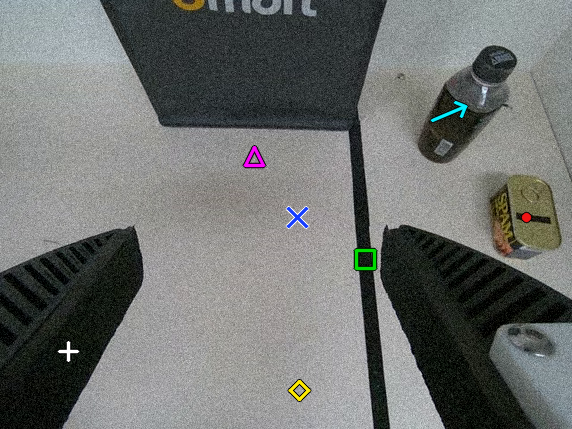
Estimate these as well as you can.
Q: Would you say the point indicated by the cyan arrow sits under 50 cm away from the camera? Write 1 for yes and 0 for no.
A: 1
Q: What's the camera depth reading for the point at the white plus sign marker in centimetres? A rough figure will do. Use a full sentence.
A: The point at the white plus sign marker sits 7 cm from the camera.
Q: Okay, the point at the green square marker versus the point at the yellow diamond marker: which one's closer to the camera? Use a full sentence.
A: The point at the green square marker and the point at the yellow diamond marker differ in depth, and the closer of them is the point at the yellow diamond marker.
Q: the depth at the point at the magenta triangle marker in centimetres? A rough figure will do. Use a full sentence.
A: Relative to the camera, the point at the magenta triangle marker sits at a depth of 52 cm.
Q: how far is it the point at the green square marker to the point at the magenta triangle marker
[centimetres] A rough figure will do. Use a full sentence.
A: Taking depth into account, the point at the green square marker and the point at the magenta triangle marker are 22 cm apart.
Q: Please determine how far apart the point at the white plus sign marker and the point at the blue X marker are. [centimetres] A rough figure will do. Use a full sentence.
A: The distance of the point at the white plus sign marker from the point at the blue X marker is about 41 cm.
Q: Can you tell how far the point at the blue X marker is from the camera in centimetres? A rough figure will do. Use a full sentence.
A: Measured from the camera, the point at the blue X marker is 48 cm away.
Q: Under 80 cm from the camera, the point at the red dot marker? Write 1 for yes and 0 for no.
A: 1
